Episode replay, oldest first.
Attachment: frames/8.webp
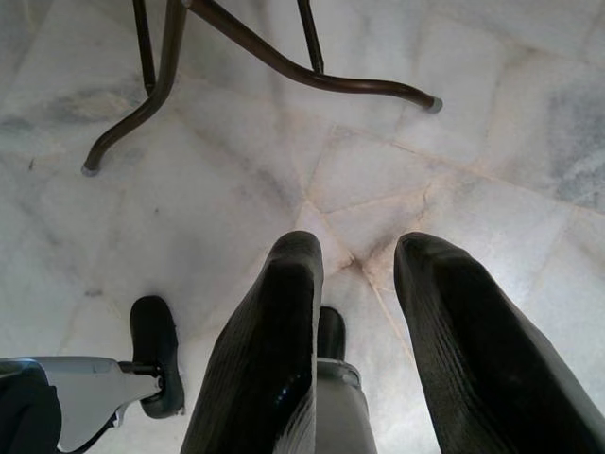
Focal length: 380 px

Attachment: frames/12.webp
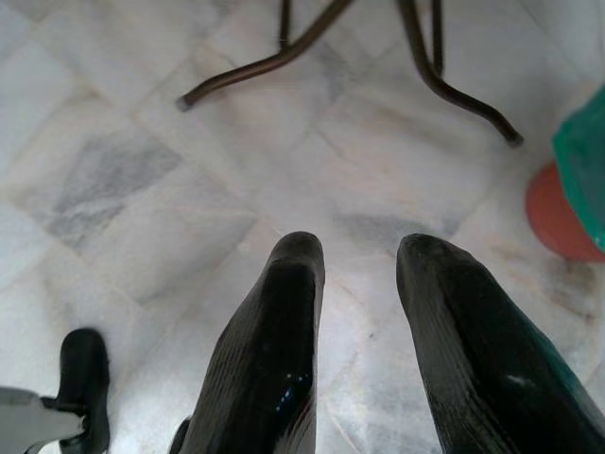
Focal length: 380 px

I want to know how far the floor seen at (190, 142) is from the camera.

705 mm.

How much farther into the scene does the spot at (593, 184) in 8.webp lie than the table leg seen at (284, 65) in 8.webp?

154 mm.

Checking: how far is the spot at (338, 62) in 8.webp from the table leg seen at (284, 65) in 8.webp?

251 mm.

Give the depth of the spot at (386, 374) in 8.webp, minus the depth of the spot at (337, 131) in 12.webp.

-106 mm.

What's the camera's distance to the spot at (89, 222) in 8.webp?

689 mm.

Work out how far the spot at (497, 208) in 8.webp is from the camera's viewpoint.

636 mm.

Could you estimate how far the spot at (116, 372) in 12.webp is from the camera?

615 mm.

